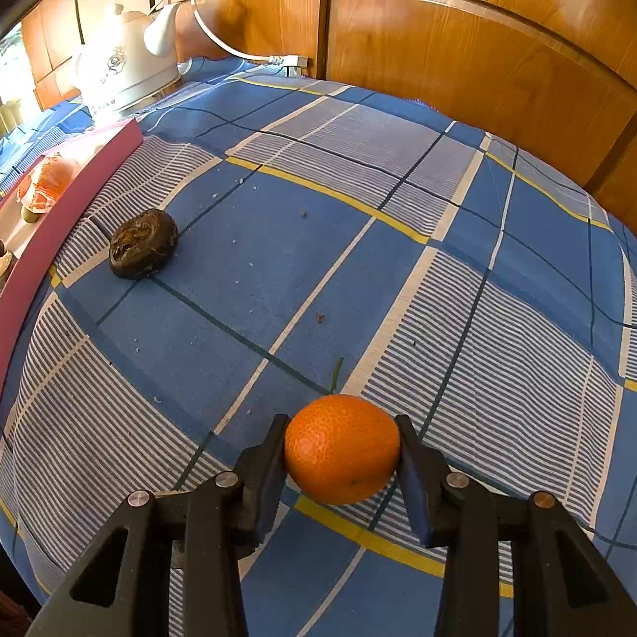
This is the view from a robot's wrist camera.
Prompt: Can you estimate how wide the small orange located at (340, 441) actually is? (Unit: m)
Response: Around 0.040 metres, I'd say.

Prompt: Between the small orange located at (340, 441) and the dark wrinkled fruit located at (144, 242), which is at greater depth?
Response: The dark wrinkled fruit is deeper.

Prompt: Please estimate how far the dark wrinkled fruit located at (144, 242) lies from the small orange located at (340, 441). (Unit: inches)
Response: The distance is about 5.5 inches.

